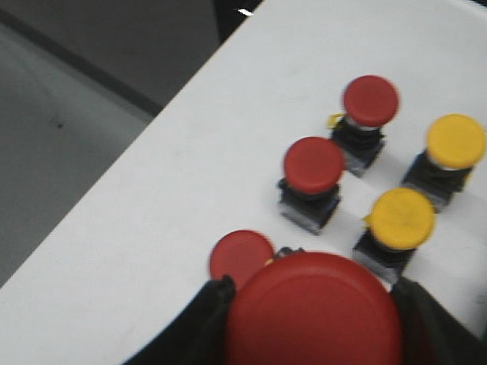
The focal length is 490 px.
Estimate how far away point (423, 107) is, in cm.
40.9
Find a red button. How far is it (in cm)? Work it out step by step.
Location: (313, 354)
Endpoints: (225, 348), (401, 348)
Size in the image = 401 - 225 = 176 px
Real size ≈ 3.8 cm
Distance = focal length * real size / size in the image = 490 * 3.8 / 176 = 10.6 cm
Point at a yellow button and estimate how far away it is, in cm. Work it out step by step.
Location: (456, 137)
Endpoints: (428, 141), (486, 141)
Size in the image = 486 - 428 = 58 px
Real size ≈ 3.6 cm
Distance = focal length * real size / size in the image = 490 * 3.6 / 58 = 30.4 cm
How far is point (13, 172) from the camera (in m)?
1.230
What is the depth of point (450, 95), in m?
0.414
